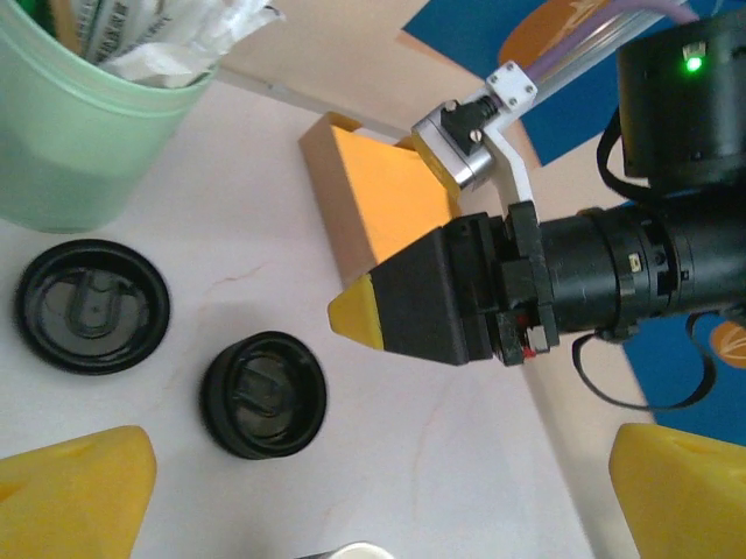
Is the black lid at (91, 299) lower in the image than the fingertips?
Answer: no
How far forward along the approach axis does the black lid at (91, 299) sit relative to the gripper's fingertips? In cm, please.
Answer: 20
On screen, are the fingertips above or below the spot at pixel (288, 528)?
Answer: above
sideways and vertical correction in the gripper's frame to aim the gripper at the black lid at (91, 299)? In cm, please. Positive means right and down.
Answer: -19, 7
